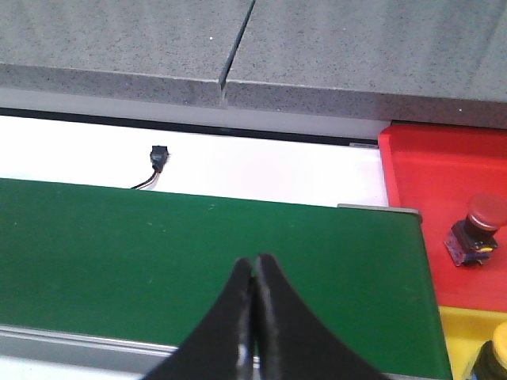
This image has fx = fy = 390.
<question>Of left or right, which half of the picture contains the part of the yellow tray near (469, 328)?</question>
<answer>right</answer>
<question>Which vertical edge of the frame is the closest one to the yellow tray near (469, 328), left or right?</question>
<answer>right</answer>
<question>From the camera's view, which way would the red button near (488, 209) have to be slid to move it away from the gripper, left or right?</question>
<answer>right</answer>
